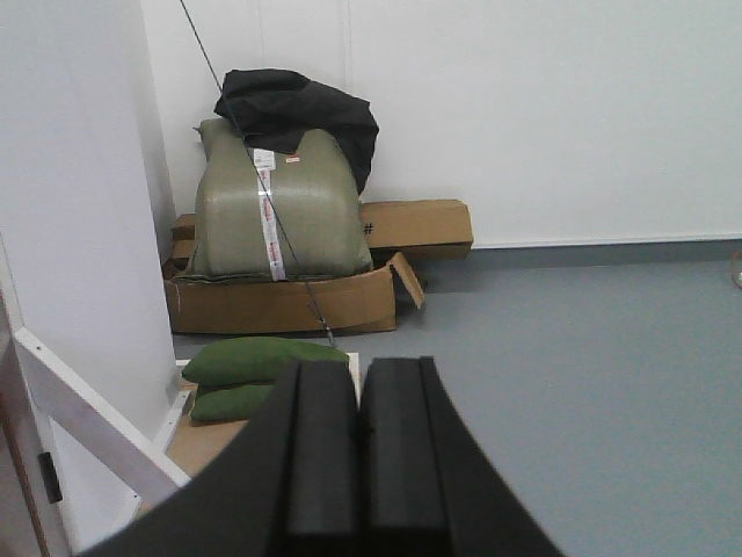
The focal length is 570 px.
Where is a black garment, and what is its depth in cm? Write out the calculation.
Pixel: (274, 105)
Edge pixels: (223, 87), (373, 151)
Size in the image = sqrt((373 - 223)**2 + (151 - 87)**2) = 163 px
True size ~ 58.8 cm
Depth = focal length * true size / size in the image = 570 * 58.8 / 163 = 205.6 cm
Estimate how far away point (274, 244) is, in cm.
191.0
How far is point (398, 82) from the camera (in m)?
2.305
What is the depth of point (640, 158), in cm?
243.6
